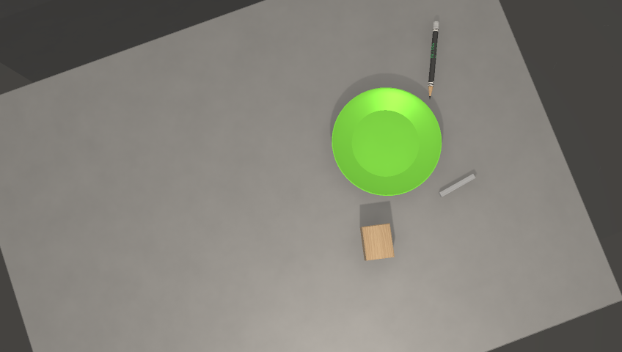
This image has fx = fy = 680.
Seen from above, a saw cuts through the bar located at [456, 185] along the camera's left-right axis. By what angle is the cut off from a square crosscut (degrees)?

65 degrees

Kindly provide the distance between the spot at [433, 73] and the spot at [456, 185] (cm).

20 centimeters

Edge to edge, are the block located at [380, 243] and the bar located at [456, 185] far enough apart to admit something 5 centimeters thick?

yes

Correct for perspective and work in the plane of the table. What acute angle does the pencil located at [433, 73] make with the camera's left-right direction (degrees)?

84 degrees

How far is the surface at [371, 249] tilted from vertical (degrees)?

90 degrees

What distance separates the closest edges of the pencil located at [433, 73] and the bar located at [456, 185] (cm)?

15 centimeters

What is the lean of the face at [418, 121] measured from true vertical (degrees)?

62 degrees

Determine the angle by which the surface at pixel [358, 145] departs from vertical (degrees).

90 degrees

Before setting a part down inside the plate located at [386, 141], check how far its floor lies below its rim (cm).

2 centimeters

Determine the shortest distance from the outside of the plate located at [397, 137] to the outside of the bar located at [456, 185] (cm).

3 centimeters

